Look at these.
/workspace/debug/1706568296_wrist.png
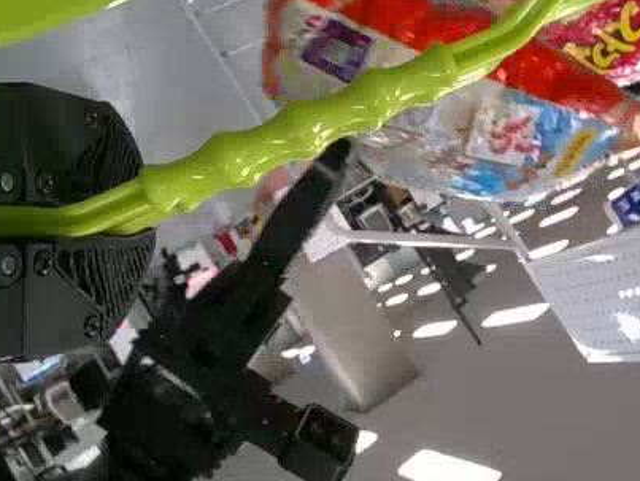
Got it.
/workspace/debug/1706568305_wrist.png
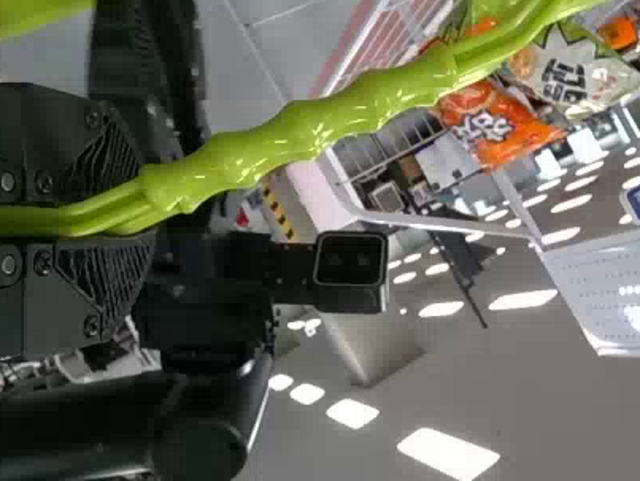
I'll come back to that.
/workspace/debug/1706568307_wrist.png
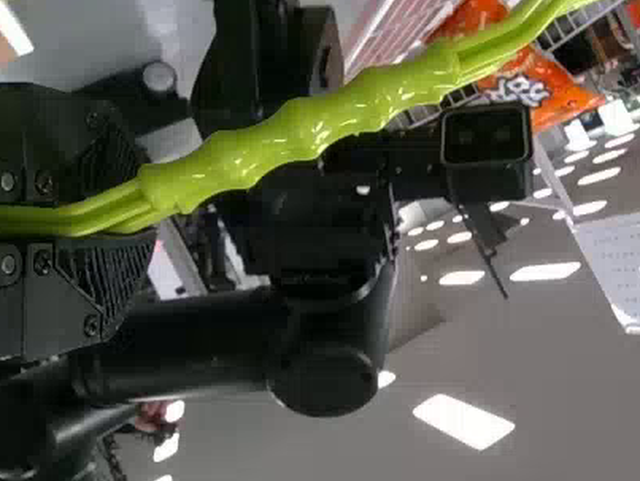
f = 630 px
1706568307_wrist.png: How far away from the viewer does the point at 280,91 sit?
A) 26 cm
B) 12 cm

A

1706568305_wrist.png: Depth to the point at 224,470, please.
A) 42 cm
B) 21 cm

A

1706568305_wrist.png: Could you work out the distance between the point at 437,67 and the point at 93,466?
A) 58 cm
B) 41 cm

B

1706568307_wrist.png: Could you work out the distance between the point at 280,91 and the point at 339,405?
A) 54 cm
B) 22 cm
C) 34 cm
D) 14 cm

B

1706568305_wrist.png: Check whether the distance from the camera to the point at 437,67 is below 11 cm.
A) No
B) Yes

A

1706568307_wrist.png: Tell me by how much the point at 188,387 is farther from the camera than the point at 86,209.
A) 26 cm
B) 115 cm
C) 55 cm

A

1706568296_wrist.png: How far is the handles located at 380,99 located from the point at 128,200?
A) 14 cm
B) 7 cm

B

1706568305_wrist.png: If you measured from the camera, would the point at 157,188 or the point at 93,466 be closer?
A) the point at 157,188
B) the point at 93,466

A

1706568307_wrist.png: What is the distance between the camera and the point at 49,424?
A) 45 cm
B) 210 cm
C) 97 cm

A

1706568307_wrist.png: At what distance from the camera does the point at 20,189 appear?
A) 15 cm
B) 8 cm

A

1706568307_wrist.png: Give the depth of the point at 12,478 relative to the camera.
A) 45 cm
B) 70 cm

A

